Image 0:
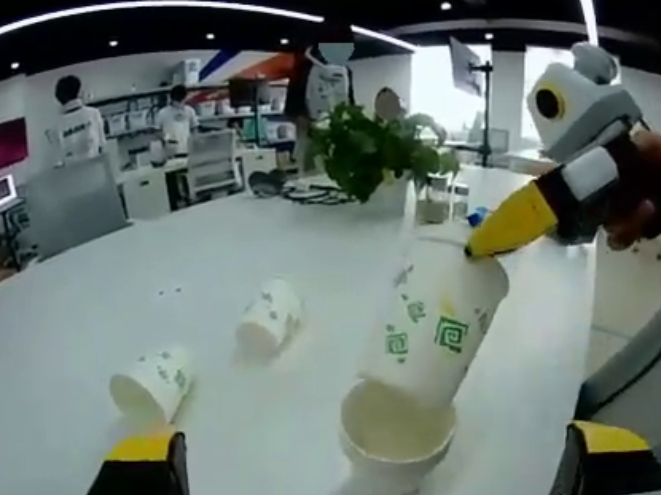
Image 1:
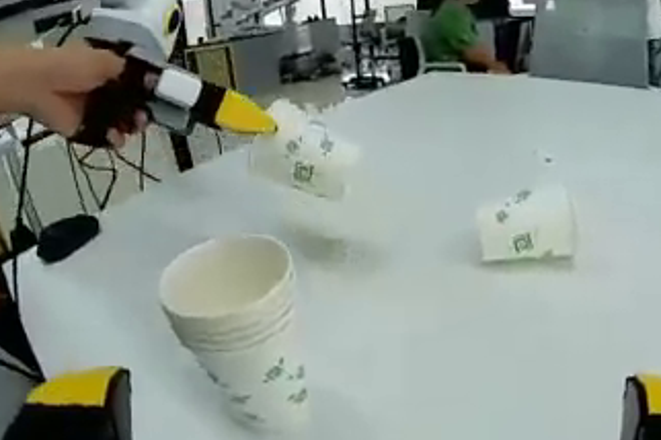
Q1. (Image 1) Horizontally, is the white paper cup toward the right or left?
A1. right

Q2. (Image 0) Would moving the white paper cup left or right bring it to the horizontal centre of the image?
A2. left

